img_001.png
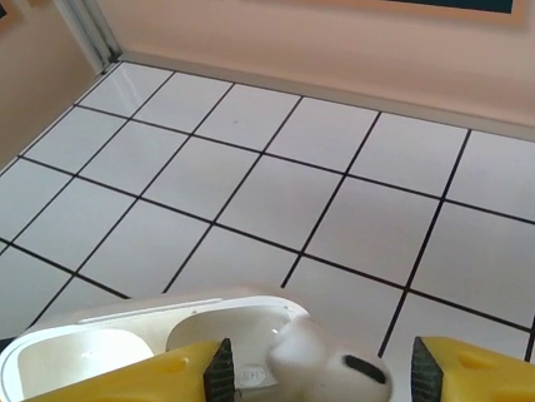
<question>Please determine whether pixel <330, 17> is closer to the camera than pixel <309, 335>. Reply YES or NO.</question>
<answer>NO.</answer>
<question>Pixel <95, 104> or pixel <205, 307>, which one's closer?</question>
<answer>Pixel <205, 307>.</answer>
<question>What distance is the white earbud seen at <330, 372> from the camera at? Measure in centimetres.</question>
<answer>9.5 centimeters.</answer>
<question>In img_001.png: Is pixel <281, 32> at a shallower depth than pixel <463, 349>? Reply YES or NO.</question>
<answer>NO.</answer>
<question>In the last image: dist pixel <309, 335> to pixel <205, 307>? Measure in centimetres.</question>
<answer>2.2 centimeters.</answer>
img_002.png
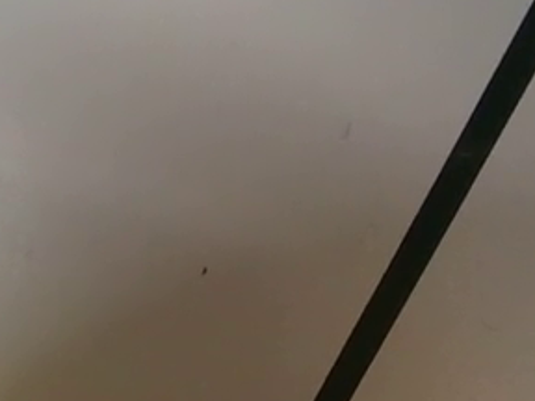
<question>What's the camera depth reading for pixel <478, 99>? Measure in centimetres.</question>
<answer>8.1 centimeters.</answer>
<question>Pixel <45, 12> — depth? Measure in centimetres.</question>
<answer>7.4 centimeters.</answer>
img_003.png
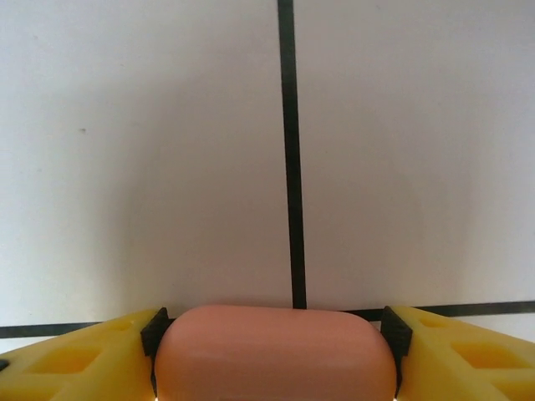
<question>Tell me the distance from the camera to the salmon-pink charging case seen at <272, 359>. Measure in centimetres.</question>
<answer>7.5 centimeters.</answer>
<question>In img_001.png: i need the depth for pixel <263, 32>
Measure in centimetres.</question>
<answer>60.2 centimeters.</answer>
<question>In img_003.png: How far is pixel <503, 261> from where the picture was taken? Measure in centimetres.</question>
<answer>9.2 centimeters.</answer>
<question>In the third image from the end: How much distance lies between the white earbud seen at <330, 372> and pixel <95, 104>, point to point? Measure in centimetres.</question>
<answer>64.9 centimeters.</answer>
